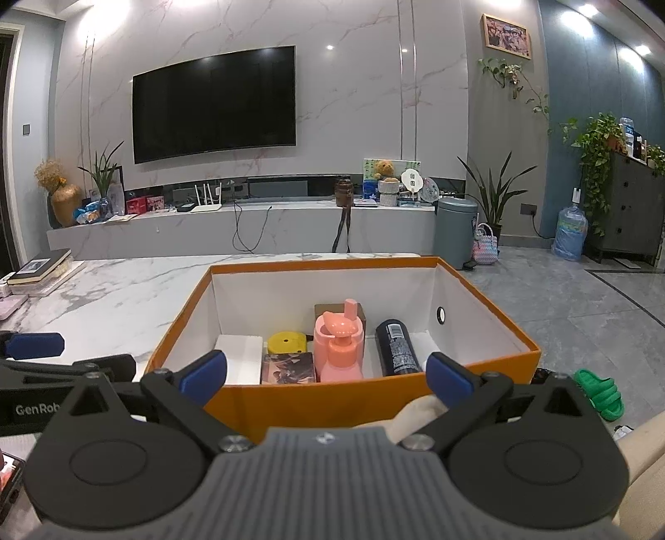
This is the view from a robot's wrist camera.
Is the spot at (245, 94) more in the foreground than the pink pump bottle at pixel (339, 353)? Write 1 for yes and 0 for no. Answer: 0
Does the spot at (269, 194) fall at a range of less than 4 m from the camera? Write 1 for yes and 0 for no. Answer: 1
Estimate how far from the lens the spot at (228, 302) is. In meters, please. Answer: Somewhere near 0.383 m.
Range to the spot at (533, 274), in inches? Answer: Roughly 67.3 in.
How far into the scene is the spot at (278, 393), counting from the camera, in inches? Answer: 6.9 in from the camera.
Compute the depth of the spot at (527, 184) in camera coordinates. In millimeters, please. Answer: Its depth is about 2022 mm.
